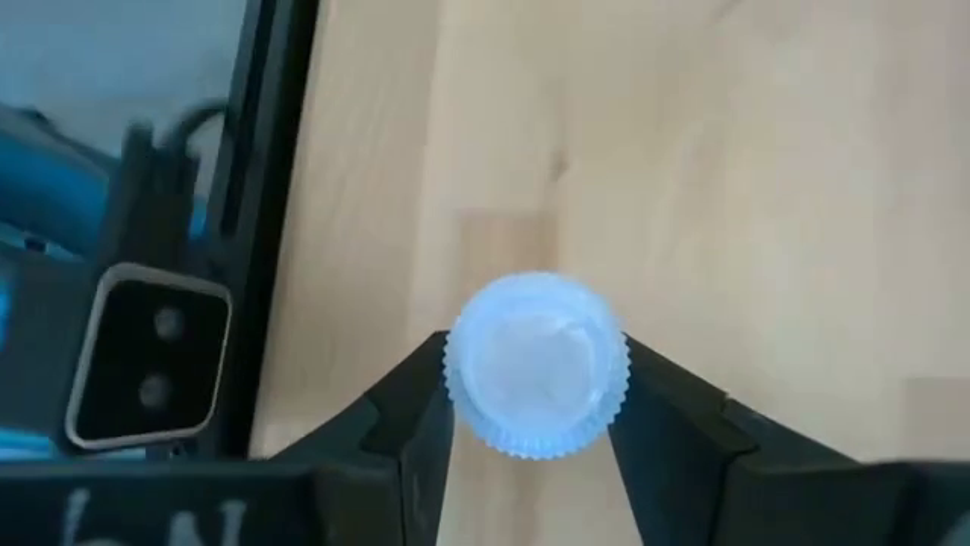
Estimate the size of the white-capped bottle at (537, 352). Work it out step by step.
Physical size ≈ 3.1 cm
Endpoints: (537, 272), (537, 458)
Size in pixels = 458 - 272 = 186 px
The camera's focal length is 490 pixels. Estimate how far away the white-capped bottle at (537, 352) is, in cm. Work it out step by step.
Depth = focal length * physical size / size in pixels = 490 * 3.1 / 186 = 8.2 cm
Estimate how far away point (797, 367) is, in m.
0.135
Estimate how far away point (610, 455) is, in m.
0.139
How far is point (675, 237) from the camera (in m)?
0.148
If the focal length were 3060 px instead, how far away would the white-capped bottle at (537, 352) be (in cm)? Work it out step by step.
Depth = focal length * physical size / size in pixels = 3060 * 3.1 / 186 = 51.0 cm
